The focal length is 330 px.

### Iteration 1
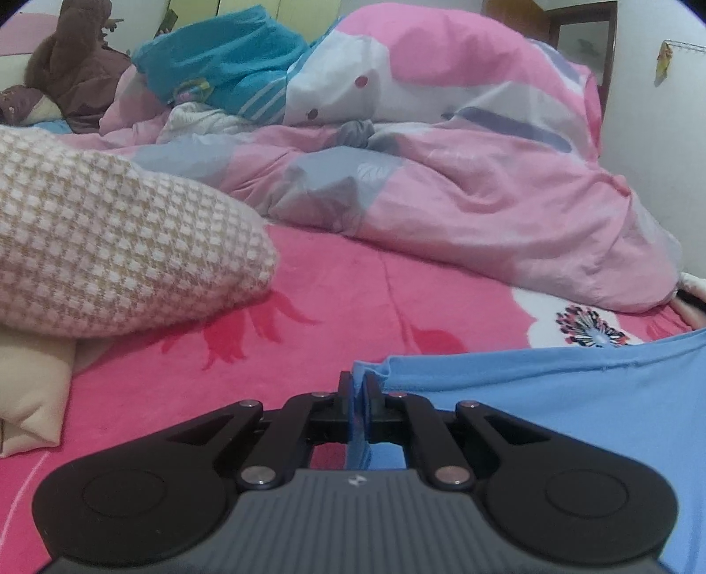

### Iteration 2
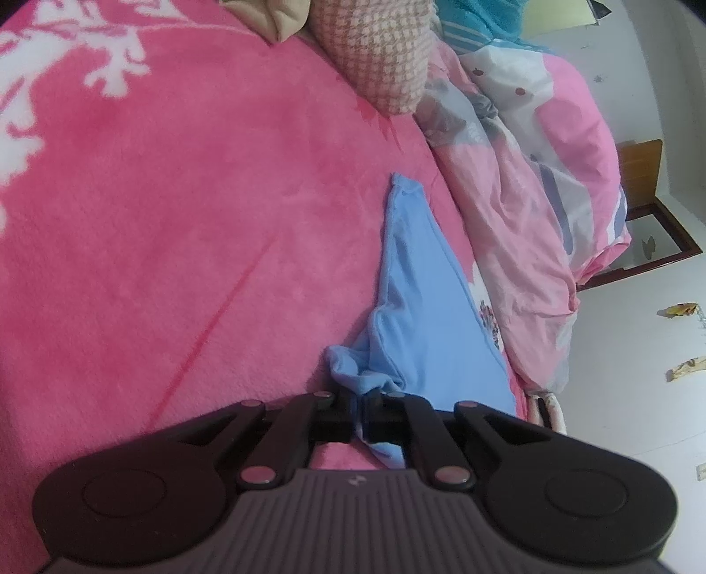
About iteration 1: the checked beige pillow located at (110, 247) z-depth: 17.2 cm
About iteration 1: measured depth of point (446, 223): 37.6 cm
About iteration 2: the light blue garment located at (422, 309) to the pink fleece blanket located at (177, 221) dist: 16.4 cm
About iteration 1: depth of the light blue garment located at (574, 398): 19.4 cm
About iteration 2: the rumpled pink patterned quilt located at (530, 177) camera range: 57.7 cm
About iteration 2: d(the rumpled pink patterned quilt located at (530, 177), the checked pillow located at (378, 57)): 46.3 cm
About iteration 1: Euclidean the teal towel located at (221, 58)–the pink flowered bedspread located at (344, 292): 46.4 cm
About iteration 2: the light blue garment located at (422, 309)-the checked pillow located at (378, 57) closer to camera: The light blue garment
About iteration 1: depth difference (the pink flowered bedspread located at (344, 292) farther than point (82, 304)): 15.8 cm
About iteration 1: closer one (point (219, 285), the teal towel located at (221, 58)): Point (219, 285)
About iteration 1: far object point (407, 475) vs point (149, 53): Point (149, 53)
